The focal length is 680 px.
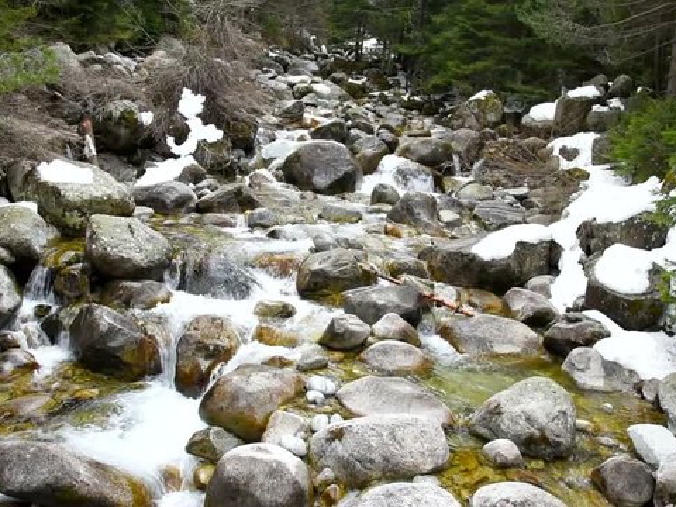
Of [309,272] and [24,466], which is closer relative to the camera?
[24,466]

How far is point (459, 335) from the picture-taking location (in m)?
8.04

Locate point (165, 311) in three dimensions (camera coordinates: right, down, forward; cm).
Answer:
(-200, 68, 793)

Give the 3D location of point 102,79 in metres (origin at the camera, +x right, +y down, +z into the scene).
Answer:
(-4.66, -3.44, 13.51)

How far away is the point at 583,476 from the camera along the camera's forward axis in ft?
18.4

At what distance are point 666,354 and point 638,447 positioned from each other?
1.96 meters

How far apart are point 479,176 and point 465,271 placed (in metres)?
6.23

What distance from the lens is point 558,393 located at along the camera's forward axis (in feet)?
20.0

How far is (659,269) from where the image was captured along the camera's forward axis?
26.5 feet

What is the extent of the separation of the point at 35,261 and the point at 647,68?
15764 mm

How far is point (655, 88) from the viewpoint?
16.7 meters

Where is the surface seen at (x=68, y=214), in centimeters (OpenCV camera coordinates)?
(-370, -53, 940)

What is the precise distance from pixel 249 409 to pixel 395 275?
414 centimetres

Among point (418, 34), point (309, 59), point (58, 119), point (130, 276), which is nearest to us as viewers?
point (130, 276)

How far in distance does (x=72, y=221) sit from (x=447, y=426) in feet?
19.7

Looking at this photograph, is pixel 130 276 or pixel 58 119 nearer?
pixel 130 276

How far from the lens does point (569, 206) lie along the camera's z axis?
36.3 ft

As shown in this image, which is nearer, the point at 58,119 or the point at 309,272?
the point at 309,272

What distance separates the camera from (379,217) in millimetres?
12522

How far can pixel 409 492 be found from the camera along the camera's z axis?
189 inches

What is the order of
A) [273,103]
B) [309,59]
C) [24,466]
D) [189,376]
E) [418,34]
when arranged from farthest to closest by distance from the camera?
1. [309,59]
2. [418,34]
3. [273,103]
4. [189,376]
5. [24,466]

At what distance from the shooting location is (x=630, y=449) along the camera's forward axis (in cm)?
596

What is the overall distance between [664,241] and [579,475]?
4.49 m
